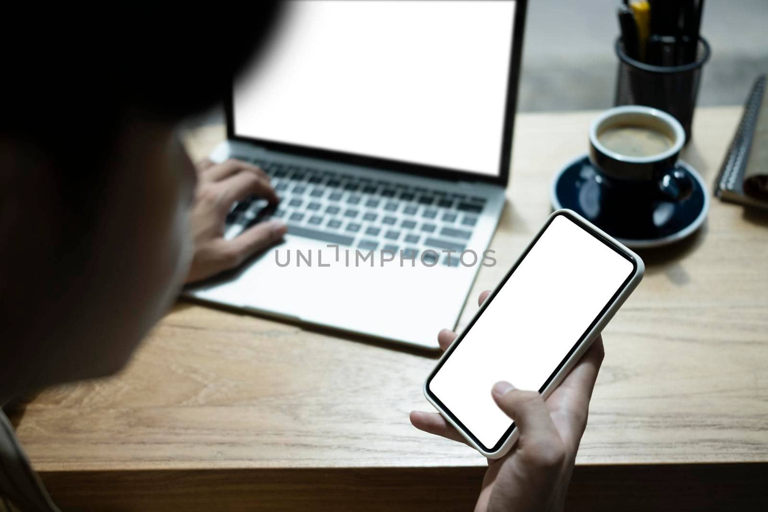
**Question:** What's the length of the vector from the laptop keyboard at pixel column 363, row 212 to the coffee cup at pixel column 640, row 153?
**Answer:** 27.4 centimetres

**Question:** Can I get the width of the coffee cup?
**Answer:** 9.0 centimetres

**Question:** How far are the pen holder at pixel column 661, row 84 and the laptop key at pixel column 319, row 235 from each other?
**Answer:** 38.1 centimetres

